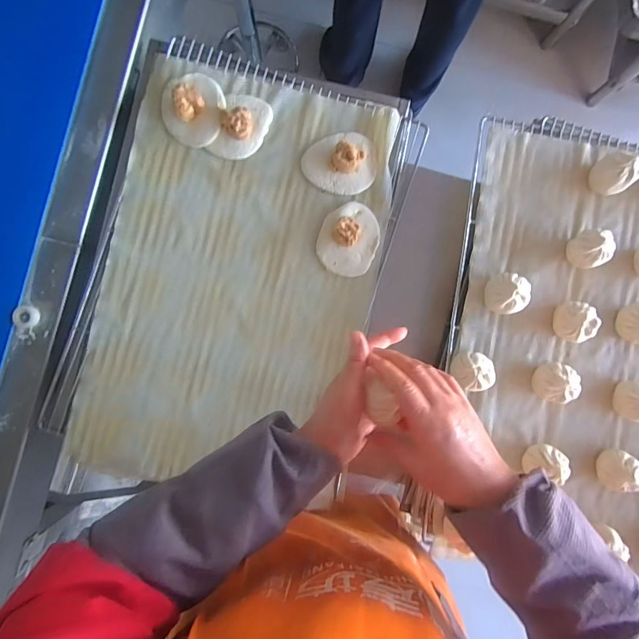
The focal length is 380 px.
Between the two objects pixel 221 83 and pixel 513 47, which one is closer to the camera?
pixel 221 83

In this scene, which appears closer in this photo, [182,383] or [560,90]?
[182,383]

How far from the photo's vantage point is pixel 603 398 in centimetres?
53.5

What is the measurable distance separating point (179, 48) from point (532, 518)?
0.701 m

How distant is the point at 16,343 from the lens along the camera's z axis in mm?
549

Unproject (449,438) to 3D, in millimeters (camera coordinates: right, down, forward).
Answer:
(110, 101, 324)

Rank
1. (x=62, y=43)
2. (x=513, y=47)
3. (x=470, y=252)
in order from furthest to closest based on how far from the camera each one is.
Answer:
(x=513, y=47)
(x=62, y=43)
(x=470, y=252)

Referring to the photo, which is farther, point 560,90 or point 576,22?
point 560,90

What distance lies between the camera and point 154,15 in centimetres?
57.3

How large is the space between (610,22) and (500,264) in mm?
1345

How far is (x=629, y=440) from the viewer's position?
0.529m

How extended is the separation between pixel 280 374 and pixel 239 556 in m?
0.265

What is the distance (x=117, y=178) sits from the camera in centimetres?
55.0

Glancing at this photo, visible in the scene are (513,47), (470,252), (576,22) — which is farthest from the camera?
(513,47)

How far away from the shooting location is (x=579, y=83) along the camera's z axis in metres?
1.397

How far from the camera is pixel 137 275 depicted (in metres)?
0.553

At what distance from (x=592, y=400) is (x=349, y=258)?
1.291 feet

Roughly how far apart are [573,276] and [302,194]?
40.1 cm

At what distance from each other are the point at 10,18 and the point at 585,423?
108.8cm

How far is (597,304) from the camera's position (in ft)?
1.773

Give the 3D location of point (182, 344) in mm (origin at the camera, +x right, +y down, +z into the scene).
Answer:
(-198, 36, 554)

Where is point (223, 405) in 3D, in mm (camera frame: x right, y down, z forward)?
(-139, 125, 554)

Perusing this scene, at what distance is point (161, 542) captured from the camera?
0.313 meters
